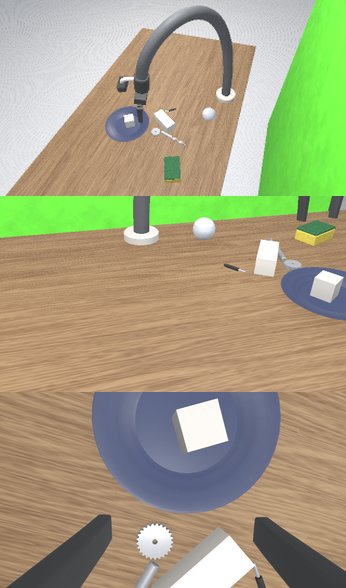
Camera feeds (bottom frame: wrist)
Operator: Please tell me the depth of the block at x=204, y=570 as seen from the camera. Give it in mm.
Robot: 255 mm
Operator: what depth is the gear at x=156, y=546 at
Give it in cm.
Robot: 28.0 cm
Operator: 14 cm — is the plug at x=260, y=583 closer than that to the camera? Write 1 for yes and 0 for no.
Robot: 0
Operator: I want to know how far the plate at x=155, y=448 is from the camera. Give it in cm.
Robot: 27.5 cm
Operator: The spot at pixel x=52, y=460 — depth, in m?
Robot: 0.269 m
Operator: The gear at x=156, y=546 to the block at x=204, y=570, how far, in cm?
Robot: 5.7 cm
